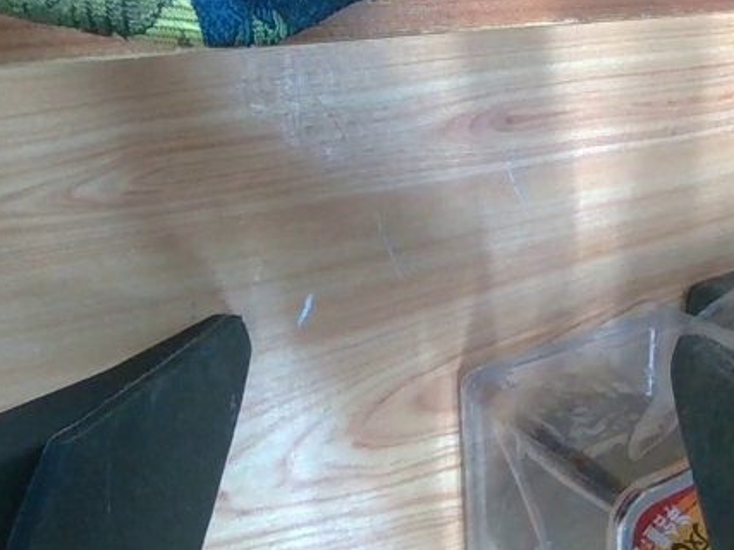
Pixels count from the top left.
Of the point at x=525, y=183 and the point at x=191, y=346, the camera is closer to the point at x=191, y=346.
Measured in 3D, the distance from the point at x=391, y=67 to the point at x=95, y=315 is 75 millimetres.
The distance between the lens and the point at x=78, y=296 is 142 millimetres.
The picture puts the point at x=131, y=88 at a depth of 135 millimetres.
